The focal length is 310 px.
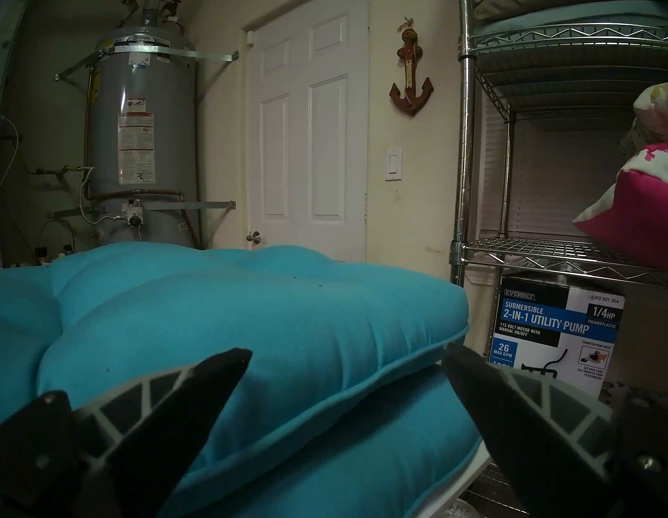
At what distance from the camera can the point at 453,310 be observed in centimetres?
28.0

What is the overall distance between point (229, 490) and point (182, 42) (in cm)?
220.4

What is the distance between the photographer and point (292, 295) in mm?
181

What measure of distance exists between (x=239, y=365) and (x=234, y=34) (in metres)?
2.089

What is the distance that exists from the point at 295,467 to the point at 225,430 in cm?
7.8

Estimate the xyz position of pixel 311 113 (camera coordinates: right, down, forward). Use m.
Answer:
(-0.102, -0.656, 1.375)

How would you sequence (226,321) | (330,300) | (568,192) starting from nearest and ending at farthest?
(226,321) → (330,300) → (568,192)

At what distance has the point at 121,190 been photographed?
1502mm

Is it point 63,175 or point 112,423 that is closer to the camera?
point 112,423

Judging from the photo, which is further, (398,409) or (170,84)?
(170,84)

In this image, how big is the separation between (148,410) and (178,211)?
1.854 m

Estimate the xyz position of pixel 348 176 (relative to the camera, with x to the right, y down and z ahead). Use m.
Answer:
(0.062, -0.346, 1.280)

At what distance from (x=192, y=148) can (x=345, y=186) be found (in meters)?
1.106

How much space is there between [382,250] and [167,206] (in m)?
1.183

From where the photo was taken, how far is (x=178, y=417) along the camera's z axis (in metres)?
0.074

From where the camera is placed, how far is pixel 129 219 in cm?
147.2

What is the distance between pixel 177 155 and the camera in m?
1.695

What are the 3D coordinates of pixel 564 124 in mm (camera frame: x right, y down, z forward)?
(687, -411, 815)

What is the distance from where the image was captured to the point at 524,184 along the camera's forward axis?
0.936 meters

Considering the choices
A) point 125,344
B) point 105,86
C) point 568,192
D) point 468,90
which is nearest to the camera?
point 125,344

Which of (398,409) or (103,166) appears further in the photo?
(103,166)

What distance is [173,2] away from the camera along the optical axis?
1.778 metres

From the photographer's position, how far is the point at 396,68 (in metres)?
1.080
